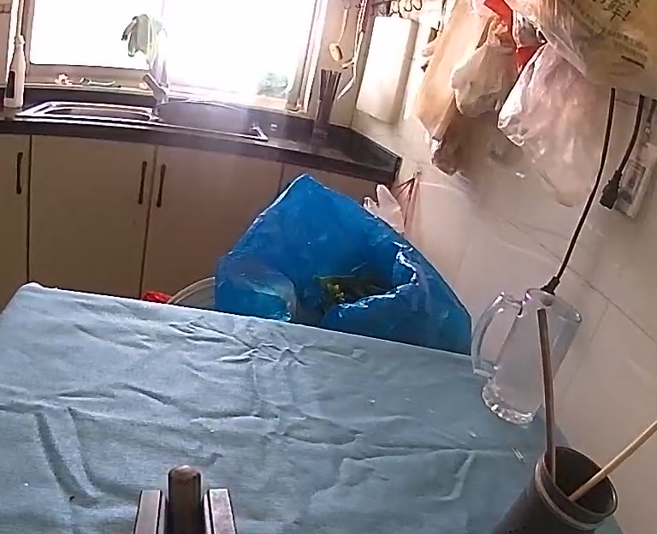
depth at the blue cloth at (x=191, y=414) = 17.9 inches
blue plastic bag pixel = (x=336, y=286)
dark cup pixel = (x=552, y=525)
